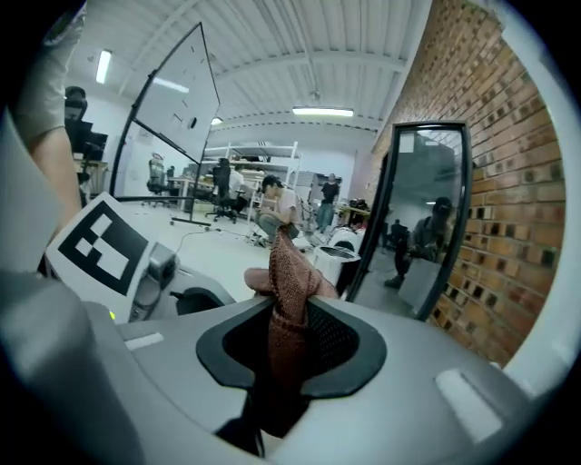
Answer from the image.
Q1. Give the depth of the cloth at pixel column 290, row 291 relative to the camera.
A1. Roughly 0.096m

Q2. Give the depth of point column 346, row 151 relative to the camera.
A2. Roughly 3.143m

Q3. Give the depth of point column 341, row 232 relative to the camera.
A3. Roughly 1.174m

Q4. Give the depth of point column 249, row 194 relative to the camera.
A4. Roughly 2.863m

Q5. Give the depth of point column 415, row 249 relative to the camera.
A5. Roughly 0.459m

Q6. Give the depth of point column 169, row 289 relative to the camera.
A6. Roughly 0.100m

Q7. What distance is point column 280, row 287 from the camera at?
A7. Roughly 0.098m

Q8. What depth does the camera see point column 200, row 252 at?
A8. Roughly 1.065m

